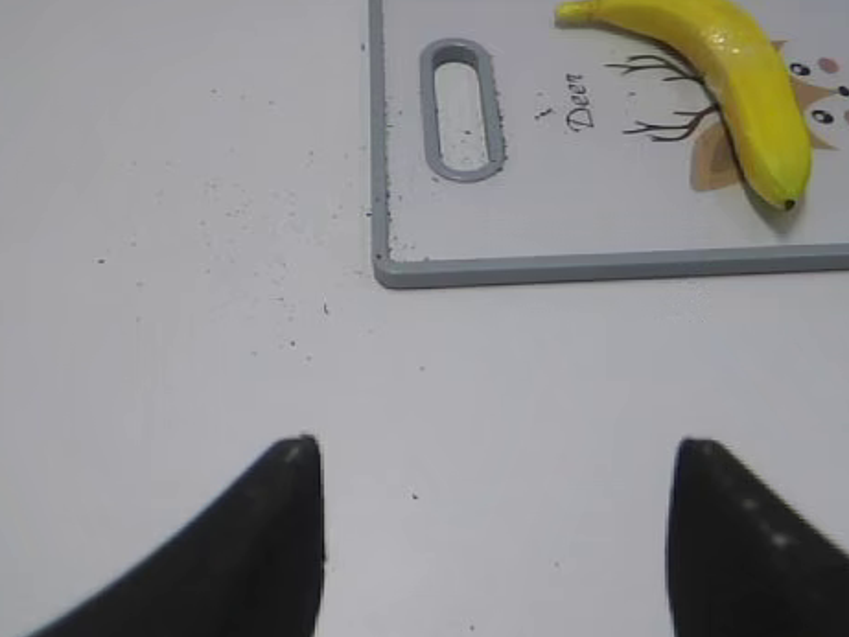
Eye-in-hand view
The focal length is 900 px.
Of the two sideways gaps around the banana, is the gap to the left border the smaller one?
=> No.
Would you agree or disagree with calling it a mistake to say the banana is right of the gripper from the camera's view?
=> Disagree.
